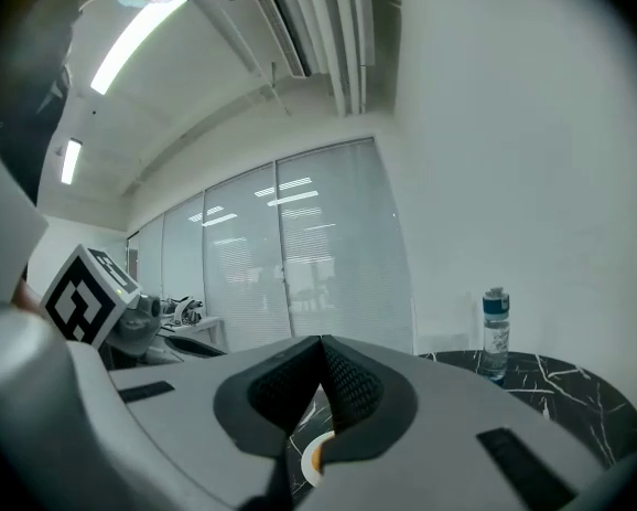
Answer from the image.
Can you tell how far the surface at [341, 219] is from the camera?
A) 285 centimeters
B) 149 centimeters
B) 149 centimeters

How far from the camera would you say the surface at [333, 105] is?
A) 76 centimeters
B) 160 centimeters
B) 160 centimeters

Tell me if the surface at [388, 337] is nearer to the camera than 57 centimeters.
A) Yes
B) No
B) No

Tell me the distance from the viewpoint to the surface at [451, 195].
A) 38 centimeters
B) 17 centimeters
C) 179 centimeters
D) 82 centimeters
D) 82 centimeters

